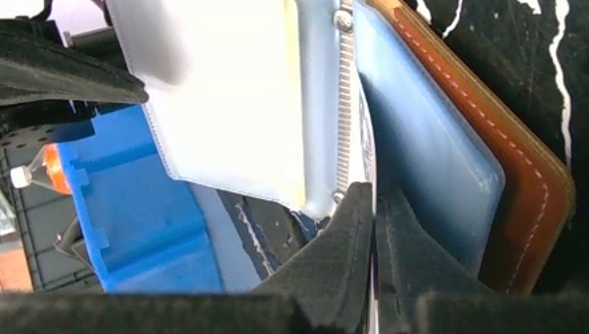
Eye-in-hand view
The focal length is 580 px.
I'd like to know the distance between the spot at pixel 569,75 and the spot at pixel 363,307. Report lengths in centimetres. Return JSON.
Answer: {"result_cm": 5.1}
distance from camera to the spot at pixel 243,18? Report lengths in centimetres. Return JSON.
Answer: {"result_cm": 15.5}
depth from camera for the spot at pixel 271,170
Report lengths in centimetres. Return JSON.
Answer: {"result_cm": 19.9}
